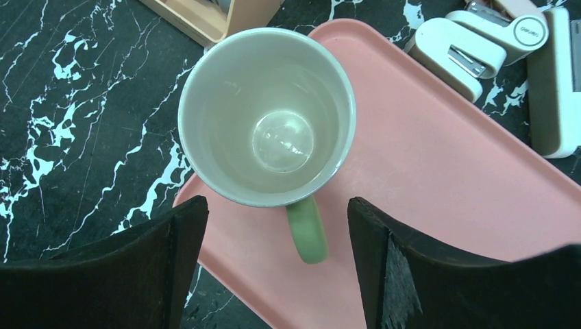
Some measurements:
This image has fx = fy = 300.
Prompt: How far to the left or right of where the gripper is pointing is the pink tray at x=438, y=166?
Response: From here, 12.1 cm to the right.

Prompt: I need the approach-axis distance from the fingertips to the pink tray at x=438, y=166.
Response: 6.2 cm more.

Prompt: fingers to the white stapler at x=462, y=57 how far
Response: Approximately 17.4 cm.

